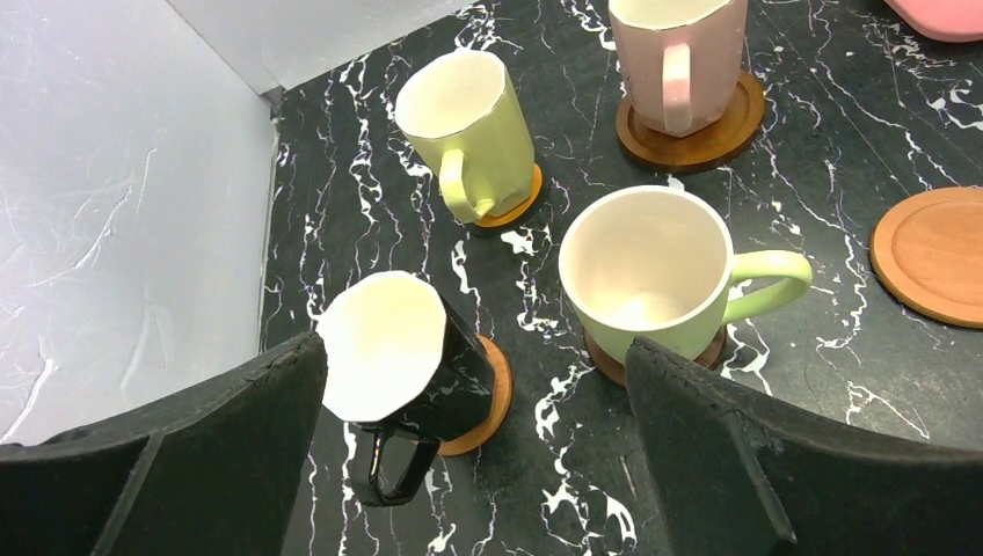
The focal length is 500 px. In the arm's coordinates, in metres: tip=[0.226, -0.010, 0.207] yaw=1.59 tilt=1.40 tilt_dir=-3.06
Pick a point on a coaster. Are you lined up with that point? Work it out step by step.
Coaster: at (926, 242)
Spot straight below the gripper: (587, 457)
Gap right in the picture ≈ 0.213 m
Gap up in the picture ≈ 0.107 m
Picture right, in the arm's axes = (cos(yaw), sin(yaw)) = (cos(1.59), sin(1.59)) = (-0.019, 1.000)
Picture up, in the arm's axes = (-sin(yaw), cos(yaw)) = (-1.000, -0.019)
Move = gap right × picture right + gap up × picture up = 0.213 × (-0.019, 1.000) + 0.107 × (-1.000, -0.019) = (-0.111, 0.211) m
Goal = tip + move = (0.226, -0.010) + (-0.111, 0.211) = (0.115, 0.201) m
Distance to move = √((-0.111)² + 0.211²) = 0.238 m
Lined up (within 0.02 m)? 0.238 ≥ 0.02, so no
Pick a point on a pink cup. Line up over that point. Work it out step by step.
Pink cup: at (677, 35)
Spot straight below the gripper: (587, 457)
Gap right in the picture ≈ 0.094 m
Gap up in the picture ≈ 0.213 m
Picture right, in the arm's axes = (cos(yaw), sin(yaw)) = (cos(1.59), sin(1.59)) = (-0.019, 1.000)
Picture up, in the arm's axes = (-sin(yaw), cos(yaw)) = (-1.000, -0.019)
Move = gap right × picture right + gap up × picture up = 0.094 × (-0.019, 1.000) + 0.213 × (-1.000, -0.019) = (-0.215, 0.090) m
Goal = tip + move = (0.226, -0.010) + (-0.215, 0.090) = (0.011, 0.080) m
Distance to move = √((-0.215)² + 0.090²) = 0.233 m
Already lined up (within 0.02 m)? 0.233 ≥ 0.02, so no
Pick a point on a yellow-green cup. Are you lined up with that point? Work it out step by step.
Yellow-green cup: at (459, 112)
Spot straight below the gripper: (587, 457)
Gap right in the picture ≈ -0.050 m
Gap up in the picture ≈ 0.215 m
Picture right, in the arm's axes = (cos(yaw), sin(yaw)) = (cos(1.59), sin(1.59)) = (-0.019, 1.000)
Picture up, in the arm's axes = (-sin(yaw), cos(yaw)) = (-1.000, -0.019)
Move = gap right × picture right + gap up × picture up = -0.050 × (-0.019, 1.000) + 0.215 × (-1.000, -0.019) = (-0.214, -0.054) m
Goal = tip + move = (0.226, -0.010) + (-0.214, -0.054) = (0.012, -0.064) m
Distance to move = √((-0.214)² + (-0.054)²) = 0.221 m
Lined up (within 0.02 m)? 0.221 ≥ 0.02, so no
